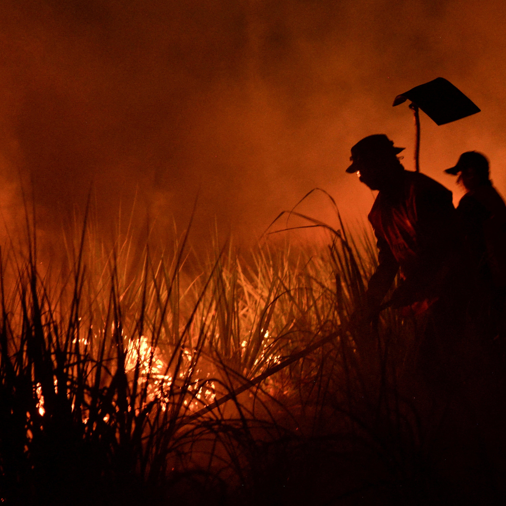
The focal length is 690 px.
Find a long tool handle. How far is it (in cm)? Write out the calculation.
Location: (274, 369)
Opposite edges: (183, 422), (390, 304)
Size in pixels = √((390 − 183)² + (422 − 304)²) = 238 px
Actual size ≈ 125.0 cm
Distance = focal length × actual size ÷ size in pixels = 690 × 125.0 ÷ 238 = 362.4 cm
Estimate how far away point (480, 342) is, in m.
4.281
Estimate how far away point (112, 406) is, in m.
3.303
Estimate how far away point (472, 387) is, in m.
4.124
